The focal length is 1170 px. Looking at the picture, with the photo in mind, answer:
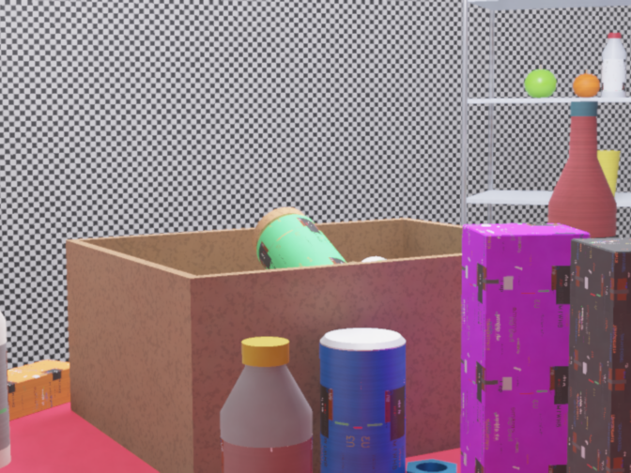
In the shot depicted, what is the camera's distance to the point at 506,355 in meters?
0.79

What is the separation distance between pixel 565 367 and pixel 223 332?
0.26 m

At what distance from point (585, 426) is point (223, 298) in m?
0.32

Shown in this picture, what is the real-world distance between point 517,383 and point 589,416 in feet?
0.38

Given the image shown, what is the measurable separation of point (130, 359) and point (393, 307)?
0.23 m

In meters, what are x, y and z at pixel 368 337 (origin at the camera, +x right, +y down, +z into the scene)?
(0.041, 0.077, 0.896)

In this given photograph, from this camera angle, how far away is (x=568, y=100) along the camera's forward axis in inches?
106.78

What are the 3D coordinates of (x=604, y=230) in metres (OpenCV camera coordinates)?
(0.321, -0.007, 1.308)

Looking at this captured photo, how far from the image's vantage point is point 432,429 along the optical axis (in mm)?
1008

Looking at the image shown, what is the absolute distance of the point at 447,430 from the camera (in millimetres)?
1016

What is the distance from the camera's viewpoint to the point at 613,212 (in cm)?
131.6

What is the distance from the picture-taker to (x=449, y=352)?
1.01 metres

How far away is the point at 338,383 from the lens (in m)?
0.88

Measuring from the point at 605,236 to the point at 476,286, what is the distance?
21.46 inches

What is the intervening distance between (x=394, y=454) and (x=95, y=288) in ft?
1.11

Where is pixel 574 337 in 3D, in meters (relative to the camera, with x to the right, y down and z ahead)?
(0.154, 0.060, 0.699)

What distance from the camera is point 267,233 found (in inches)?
43.70

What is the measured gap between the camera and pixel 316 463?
953 millimetres

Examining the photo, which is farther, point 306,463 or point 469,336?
point 469,336
